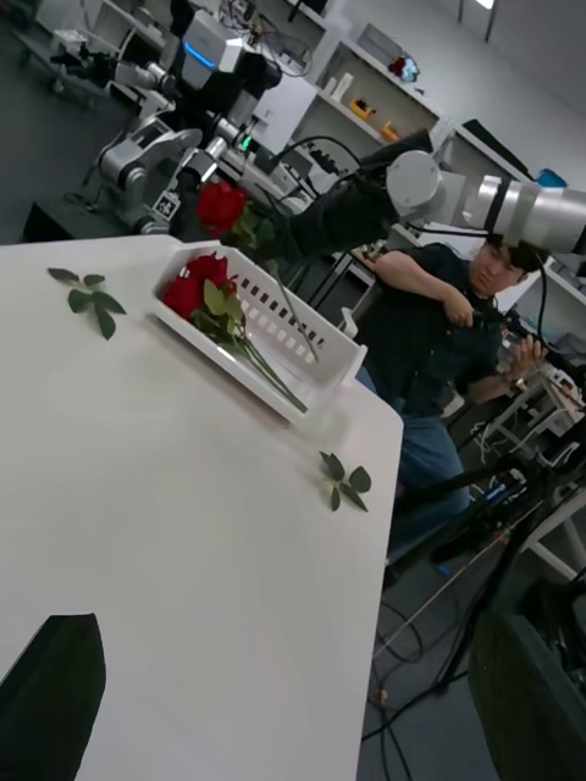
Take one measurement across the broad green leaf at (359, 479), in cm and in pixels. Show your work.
Real size ≈ 4.0 cm
Edge pixels: (352, 472), (369, 489)
Size in the image = √((369 - 352)² + (489 - 472)²) = 24 px
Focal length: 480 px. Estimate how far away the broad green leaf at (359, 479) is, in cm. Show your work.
Depth = focal length · real size / size in the image = 480 · 4.0 / 24 = 80.0 cm
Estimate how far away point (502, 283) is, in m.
1.461
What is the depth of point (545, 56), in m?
4.354
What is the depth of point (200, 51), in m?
1.946
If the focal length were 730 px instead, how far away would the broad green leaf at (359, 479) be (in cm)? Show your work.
Depth = focal length · real size / size in the image = 730 · 4.0 / 24 = 121.7 cm
